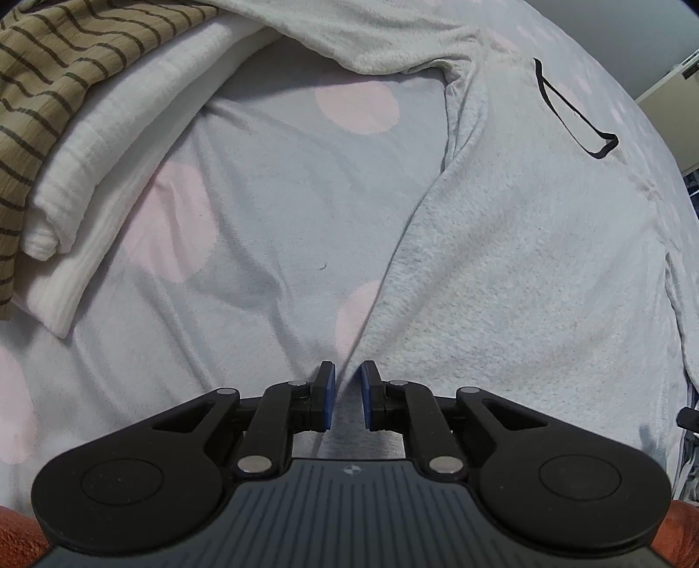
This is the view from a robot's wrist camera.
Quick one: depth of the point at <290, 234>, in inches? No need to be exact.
roughly 7in

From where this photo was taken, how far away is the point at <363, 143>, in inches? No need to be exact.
roughly 8in

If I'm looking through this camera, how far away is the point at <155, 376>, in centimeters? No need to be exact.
roughly 14cm

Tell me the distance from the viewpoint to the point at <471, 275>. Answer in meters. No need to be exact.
roughly 0.21m

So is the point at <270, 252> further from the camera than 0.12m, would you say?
yes

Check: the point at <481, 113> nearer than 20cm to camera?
no

